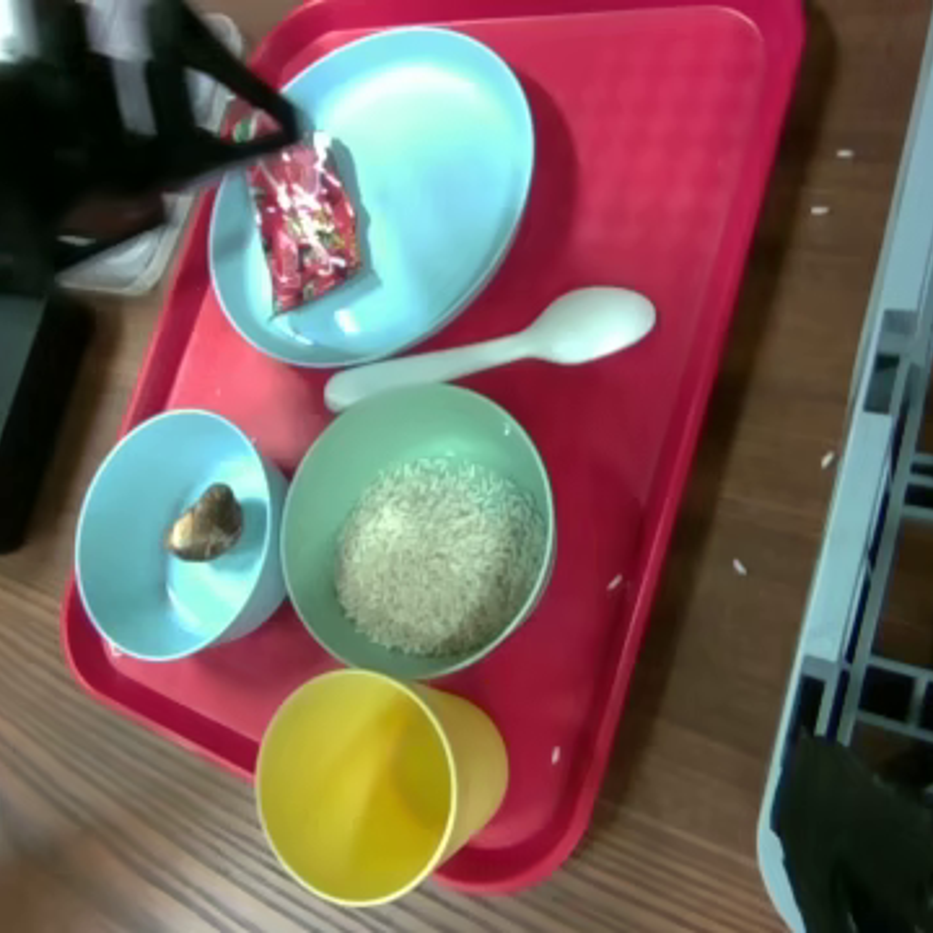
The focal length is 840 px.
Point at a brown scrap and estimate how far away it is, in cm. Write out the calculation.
Position in the image: (206, 527)
Endpoints: (180, 557), (236, 500)
Span in pixels = √((236 - 180)² + (557 - 500)²) = 80 px
Physical span ≈ 3.8 cm
Depth = focal length × physical span / span in pixels = 840 × 3.8 / 80 = 39.9 cm
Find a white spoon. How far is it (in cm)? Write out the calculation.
Position in the image: (504, 351)
Endpoints: (324, 390), (654, 308)
Span in pixels = √((654 - 324)² + (390 - 308)²) = 340 px
Physical span ≈ 15.8 cm
Depth = focal length × physical span / span in pixels = 840 × 15.8 / 340 = 39.0 cm
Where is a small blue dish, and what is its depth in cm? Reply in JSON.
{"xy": [141, 584], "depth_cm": 43.3}
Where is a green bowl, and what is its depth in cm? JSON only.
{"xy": [418, 529], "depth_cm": 36.8}
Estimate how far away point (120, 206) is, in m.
0.29
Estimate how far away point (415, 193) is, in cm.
42.5
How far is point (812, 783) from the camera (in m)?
0.09
